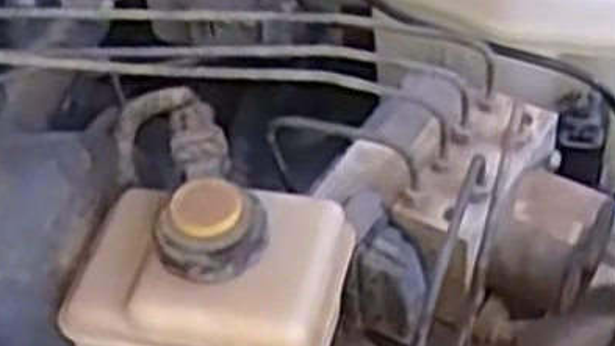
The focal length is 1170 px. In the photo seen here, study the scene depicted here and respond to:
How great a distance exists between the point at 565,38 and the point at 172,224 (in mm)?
252

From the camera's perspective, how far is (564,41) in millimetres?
620

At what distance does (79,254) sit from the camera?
55.7 centimetres

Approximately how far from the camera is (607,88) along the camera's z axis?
64.0 cm

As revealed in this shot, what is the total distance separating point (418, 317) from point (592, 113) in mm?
156

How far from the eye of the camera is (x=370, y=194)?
1.893ft

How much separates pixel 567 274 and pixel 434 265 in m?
0.066

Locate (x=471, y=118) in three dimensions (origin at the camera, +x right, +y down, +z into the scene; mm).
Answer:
(86, -29, 622)

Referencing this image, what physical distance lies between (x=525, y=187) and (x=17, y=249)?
25.1 cm

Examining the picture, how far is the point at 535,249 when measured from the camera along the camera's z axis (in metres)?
0.580

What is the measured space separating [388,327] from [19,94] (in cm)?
26.1

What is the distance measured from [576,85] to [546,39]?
0.036 metres

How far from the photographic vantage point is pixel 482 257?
1.893 ft

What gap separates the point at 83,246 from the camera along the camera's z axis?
0.560 meters

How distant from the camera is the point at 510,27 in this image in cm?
62.5

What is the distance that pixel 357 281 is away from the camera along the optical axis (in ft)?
1.903

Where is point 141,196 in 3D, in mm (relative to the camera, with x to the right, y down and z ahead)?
(-77, 11, 539)

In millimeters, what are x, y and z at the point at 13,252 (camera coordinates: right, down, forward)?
(-134, 36, 524)
